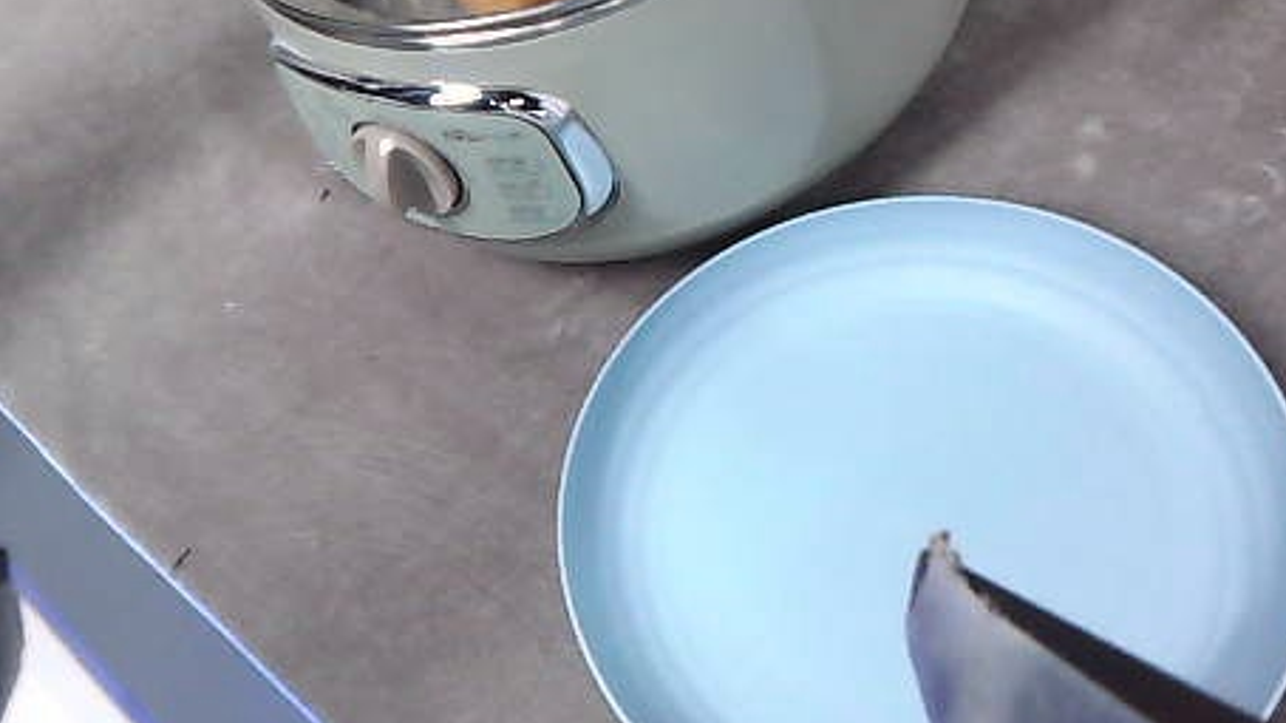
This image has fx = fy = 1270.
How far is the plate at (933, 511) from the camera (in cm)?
34.9
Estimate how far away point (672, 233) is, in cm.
41.6
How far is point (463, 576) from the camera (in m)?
0.425
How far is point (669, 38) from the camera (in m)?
0.348
